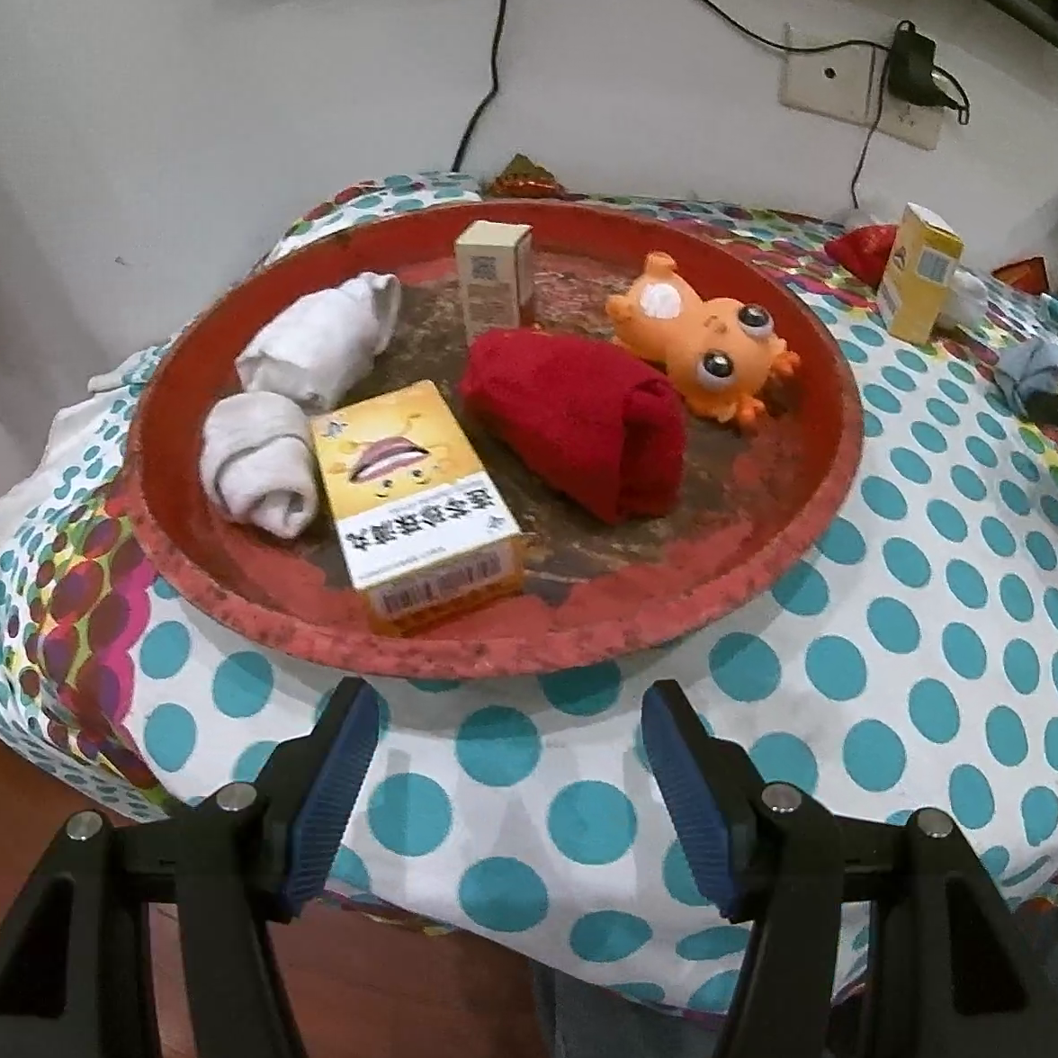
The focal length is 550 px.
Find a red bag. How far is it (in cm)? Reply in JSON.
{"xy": [595, 419], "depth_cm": 16.6}
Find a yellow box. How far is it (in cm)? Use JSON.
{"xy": [429, 537], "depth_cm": 15.9}
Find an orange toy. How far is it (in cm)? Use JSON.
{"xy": [720, 350], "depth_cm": 20.6}
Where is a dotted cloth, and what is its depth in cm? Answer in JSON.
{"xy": [949, 650], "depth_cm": 15.5}
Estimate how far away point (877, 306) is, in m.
0.307
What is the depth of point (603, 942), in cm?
12.2
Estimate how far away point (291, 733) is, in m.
0.154
